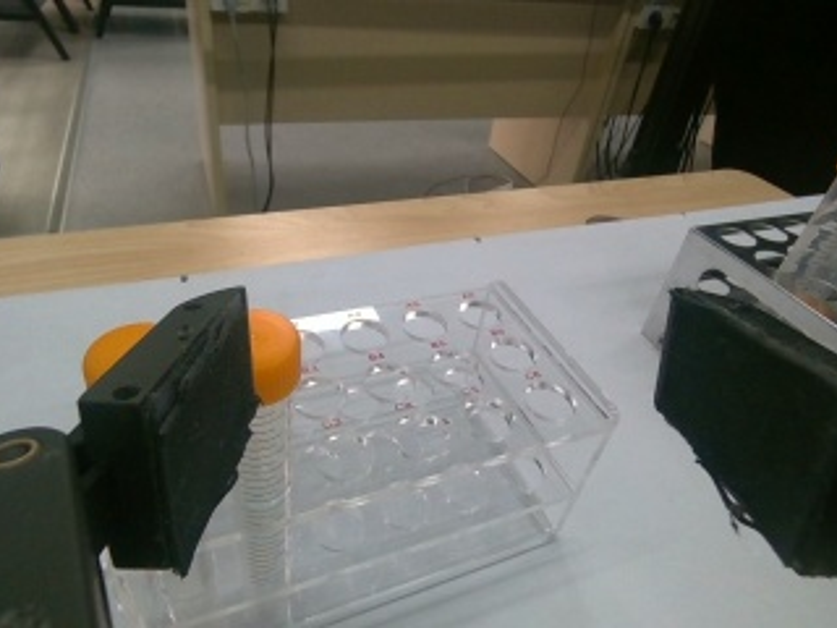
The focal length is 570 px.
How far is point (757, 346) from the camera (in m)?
0.079
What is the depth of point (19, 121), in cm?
214.0
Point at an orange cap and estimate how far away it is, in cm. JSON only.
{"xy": [275, 341], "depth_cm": 12.1}
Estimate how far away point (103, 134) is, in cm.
213.1
